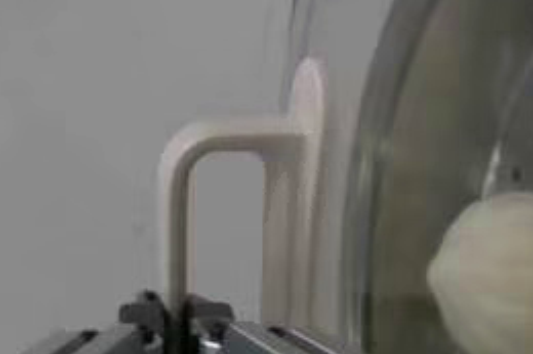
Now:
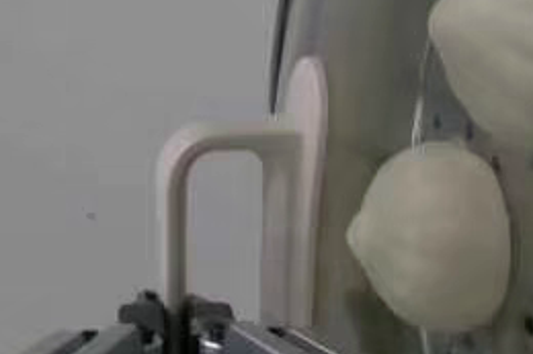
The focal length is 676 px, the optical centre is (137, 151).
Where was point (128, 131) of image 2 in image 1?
hidden
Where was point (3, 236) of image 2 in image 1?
[55, 234]
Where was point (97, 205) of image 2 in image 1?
[151, 214]
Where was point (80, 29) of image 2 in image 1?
[156, 41]
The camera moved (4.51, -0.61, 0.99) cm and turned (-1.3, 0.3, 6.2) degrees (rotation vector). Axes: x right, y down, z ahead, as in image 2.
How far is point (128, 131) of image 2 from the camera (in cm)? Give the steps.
In image 1: hidden, so can't triangulate
Estimated depth ≈ 52.8 cm
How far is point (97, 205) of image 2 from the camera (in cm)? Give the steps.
In image 1: (151, 214)
Lens distortion: small
Corrected for the turn = (151, 214) rotated by (1.3, -0.3, -6.2) degrees = (153, 197)
Shift in x = 153 − 97 = 56 px
Pixels from centre = 153 − 137 = 16 px
Depth = (focal length × move right − pixels from centre × move ahead) / shift = (676 × 4.51 − 16 × 0.99) / 56 = (3048.76 − 15.84) / 56 = 3032.92 / 56 = 54.2 cm
